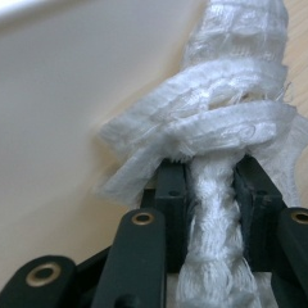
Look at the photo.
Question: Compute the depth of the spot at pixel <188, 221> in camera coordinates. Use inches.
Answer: Roughly 3.3 inches.

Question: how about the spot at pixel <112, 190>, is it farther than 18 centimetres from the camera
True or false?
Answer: False

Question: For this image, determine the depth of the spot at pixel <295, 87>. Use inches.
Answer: It's 9.2 inches away.

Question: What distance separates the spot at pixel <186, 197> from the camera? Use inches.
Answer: Somewhere near 3.2 inches.

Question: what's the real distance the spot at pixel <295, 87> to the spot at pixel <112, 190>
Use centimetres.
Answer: Around 20.3 centimetres.

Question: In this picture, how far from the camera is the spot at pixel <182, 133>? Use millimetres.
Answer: Approximately 86 millimetres.

